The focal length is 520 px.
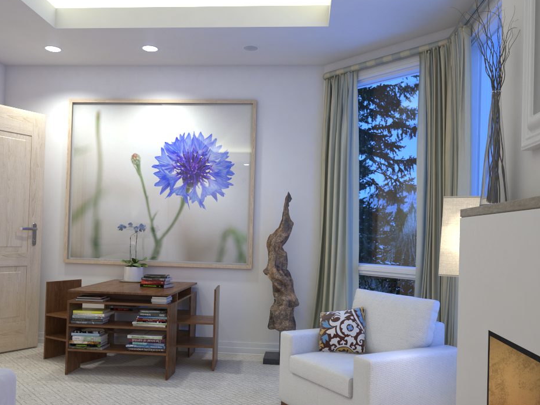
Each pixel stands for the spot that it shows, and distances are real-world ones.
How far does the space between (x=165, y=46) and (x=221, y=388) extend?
8.65 ft

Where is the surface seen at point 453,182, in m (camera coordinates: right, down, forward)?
(1.20, -0.13, 3.43)

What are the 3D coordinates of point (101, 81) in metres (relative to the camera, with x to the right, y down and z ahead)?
(-1.51, -1.08, 4.65)

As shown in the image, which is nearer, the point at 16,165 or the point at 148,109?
the point at 16,165

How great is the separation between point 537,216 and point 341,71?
3.28 metres

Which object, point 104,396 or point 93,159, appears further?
point 93,159

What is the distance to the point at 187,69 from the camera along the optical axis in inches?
181

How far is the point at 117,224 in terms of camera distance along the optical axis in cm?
455

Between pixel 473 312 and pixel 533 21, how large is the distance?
84 cm

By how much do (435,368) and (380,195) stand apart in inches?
67.8

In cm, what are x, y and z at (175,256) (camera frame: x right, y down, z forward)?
(-83, 47, 449)

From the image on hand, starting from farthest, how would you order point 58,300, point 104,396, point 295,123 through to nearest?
point 295,123 > point 58,300 > point 104,396

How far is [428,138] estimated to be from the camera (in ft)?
12.1

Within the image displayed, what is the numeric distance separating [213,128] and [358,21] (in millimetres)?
1564

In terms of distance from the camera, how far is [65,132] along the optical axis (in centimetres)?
464

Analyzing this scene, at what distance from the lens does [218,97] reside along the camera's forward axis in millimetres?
4564

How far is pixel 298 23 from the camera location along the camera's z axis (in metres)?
3.70

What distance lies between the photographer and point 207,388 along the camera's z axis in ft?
11.1

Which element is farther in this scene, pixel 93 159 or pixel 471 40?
pixel 93 159

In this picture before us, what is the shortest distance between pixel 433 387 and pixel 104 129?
3436 millimetres

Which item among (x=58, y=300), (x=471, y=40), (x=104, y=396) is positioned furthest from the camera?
(x=58, y=300)

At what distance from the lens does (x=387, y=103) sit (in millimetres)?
4101

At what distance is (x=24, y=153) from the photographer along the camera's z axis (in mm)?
4341
